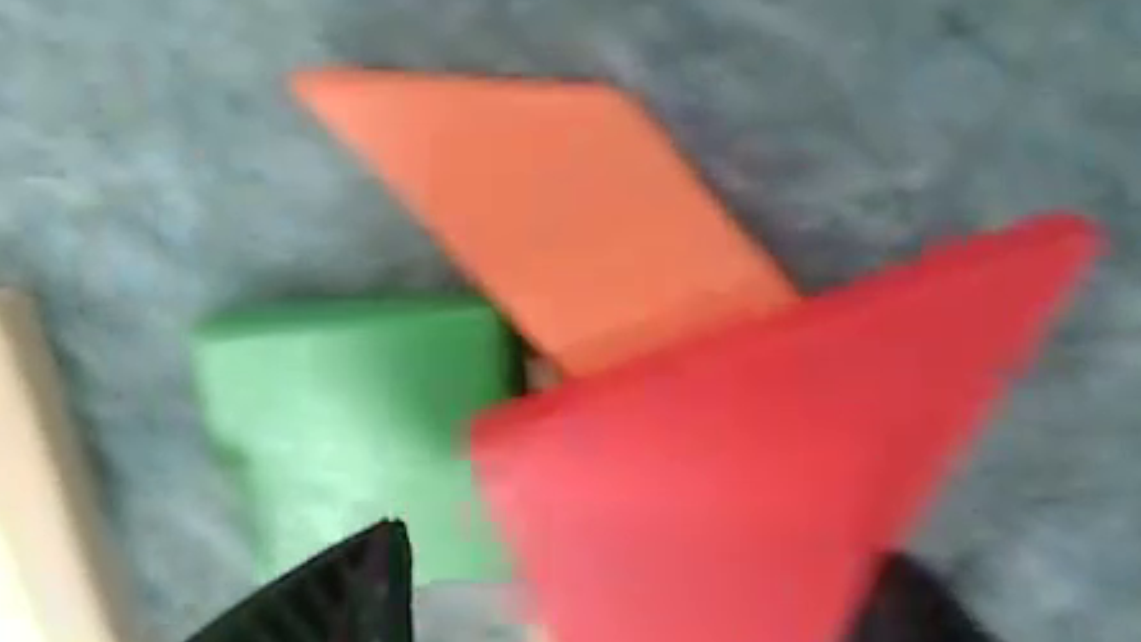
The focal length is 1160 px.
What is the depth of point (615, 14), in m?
0.123
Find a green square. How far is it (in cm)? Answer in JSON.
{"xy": [331, 420], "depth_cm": 13.5}
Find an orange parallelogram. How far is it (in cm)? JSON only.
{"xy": [535, 200], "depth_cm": 12.4}
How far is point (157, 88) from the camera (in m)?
0.130
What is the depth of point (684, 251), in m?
0.124
